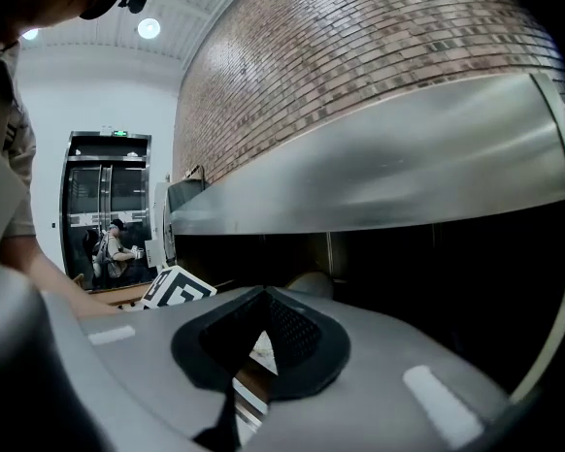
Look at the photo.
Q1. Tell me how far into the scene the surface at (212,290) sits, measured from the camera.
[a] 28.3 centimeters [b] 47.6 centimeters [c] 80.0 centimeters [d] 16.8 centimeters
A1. d

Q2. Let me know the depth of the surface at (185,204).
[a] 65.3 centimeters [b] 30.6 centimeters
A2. b

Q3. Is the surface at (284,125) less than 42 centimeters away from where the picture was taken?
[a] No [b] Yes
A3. a

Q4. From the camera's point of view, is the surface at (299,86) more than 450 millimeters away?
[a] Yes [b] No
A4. a

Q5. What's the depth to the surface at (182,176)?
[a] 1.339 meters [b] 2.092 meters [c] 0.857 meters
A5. b

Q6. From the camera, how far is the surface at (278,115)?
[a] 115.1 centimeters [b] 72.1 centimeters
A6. b

